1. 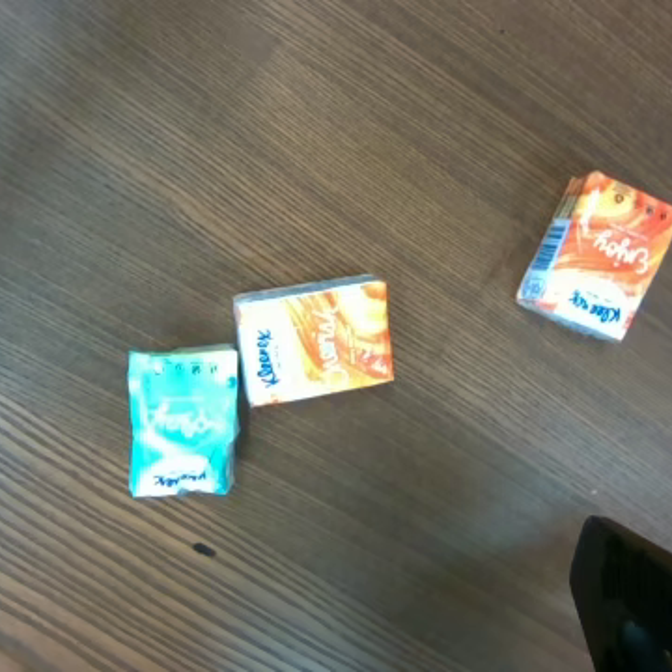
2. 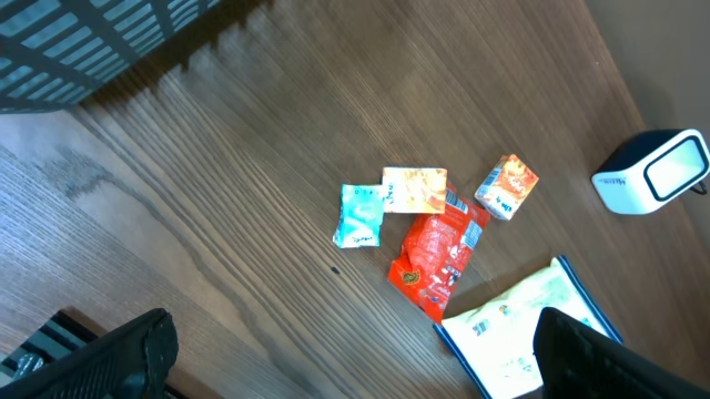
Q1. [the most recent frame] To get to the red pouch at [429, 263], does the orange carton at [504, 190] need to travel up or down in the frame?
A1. Down.

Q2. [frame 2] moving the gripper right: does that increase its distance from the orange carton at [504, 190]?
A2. No.

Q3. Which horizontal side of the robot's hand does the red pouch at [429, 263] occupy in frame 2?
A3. Right.

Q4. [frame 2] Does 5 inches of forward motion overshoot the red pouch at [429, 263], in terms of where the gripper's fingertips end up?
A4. No.

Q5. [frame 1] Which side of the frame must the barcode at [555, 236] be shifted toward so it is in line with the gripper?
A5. Left.

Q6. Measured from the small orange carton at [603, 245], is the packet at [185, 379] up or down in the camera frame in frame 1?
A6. Down.

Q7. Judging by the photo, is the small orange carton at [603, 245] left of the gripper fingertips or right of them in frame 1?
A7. Right.

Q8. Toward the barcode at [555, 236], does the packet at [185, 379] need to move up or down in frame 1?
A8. Up.

